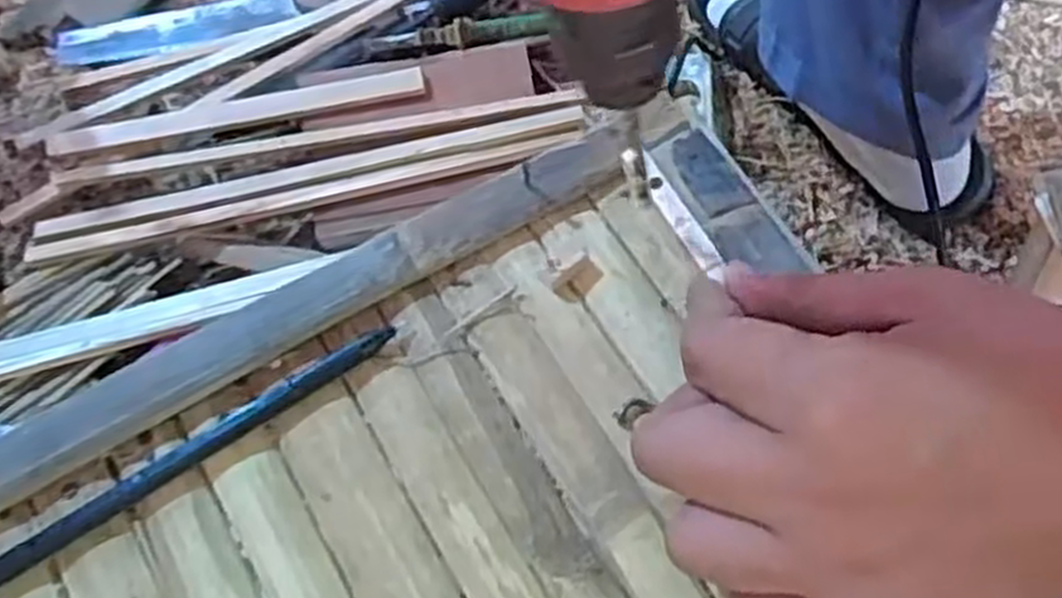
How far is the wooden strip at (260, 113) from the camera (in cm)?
74.4
